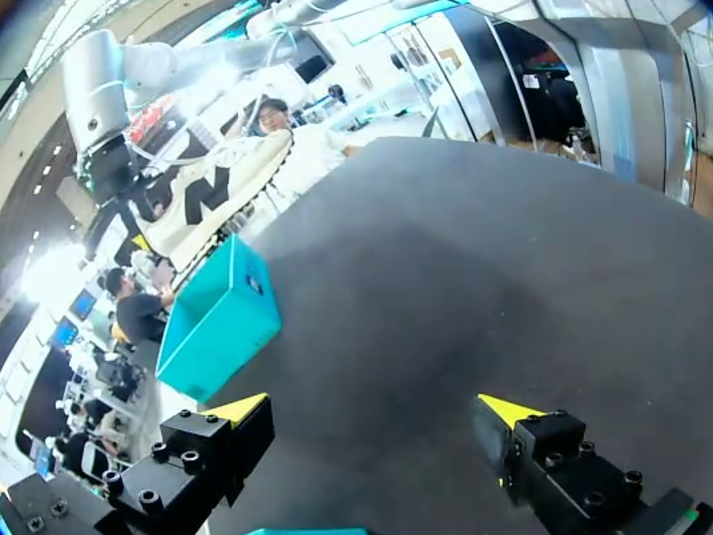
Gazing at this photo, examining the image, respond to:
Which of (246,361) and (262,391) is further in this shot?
(246,361)

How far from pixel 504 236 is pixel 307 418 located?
1.322 feet

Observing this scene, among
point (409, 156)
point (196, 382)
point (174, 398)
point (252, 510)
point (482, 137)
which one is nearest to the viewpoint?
point (252, 510)

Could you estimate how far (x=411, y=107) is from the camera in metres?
3.994

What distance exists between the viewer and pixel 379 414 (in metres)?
0.311

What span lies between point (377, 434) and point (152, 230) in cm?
42.7

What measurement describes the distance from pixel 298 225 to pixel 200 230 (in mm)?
523

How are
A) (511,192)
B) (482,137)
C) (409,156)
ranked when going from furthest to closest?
(482,137)
(409,156)
(511,192)

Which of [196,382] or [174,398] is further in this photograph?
[174,398]

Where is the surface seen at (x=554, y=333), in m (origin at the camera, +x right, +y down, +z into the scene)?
(0.219, 0.069, 0.250)

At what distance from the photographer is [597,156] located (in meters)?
1.288

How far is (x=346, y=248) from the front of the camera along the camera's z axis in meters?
0.617

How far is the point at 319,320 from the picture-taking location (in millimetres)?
502

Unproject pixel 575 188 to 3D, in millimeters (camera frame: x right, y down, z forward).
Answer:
(364, -145, 357)

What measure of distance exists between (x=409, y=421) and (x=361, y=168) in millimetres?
835

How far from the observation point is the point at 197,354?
0.494 metres

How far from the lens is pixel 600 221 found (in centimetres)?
29.1

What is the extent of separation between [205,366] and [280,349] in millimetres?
182

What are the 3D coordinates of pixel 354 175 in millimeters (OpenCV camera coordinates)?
(-9, -315, 923)

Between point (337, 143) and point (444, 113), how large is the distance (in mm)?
1002

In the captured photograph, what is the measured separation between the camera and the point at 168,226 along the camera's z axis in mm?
351

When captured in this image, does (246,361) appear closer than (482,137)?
Yes

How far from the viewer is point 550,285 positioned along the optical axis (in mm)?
291
